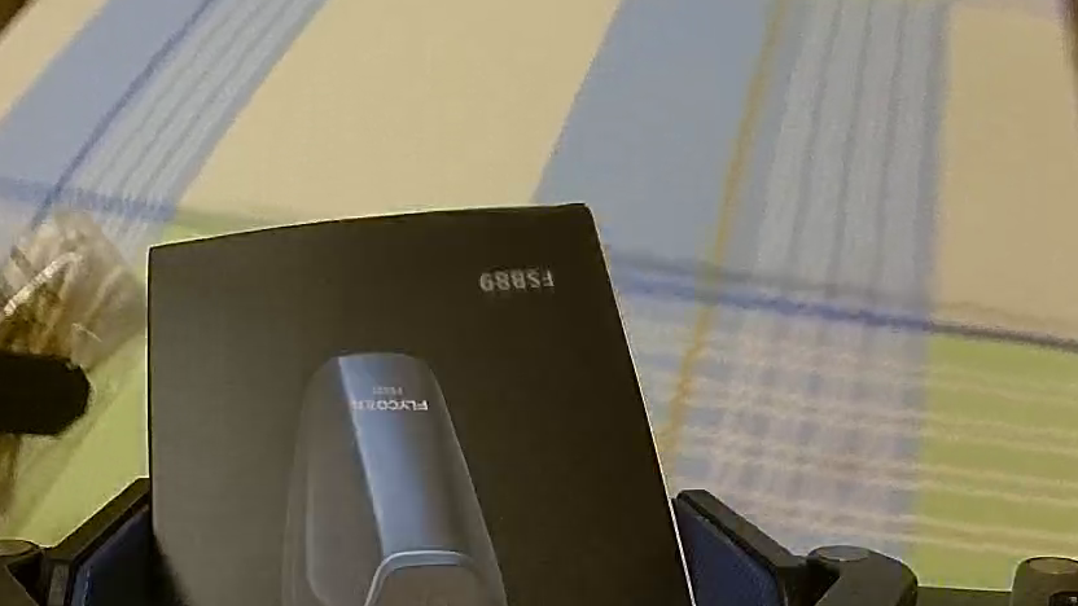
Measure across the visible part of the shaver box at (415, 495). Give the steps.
Actual size ≈ 7.0 cm
Edge pixels: (154, 506), (664, 485)
Size in the image = √((664 - 154)² + (506 - 485)²) = 510 px
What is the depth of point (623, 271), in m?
0.323
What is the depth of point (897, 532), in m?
0.241
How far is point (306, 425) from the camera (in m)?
0.132
